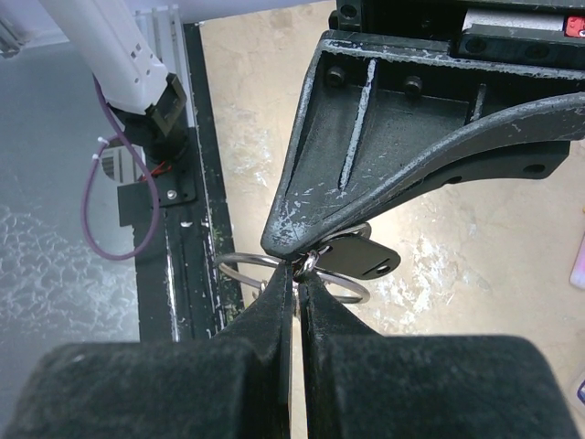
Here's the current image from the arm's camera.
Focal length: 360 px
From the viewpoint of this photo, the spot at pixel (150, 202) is 0.532 m away.
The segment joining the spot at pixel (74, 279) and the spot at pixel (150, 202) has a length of 0.148 m.
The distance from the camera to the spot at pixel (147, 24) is 0.648 m.
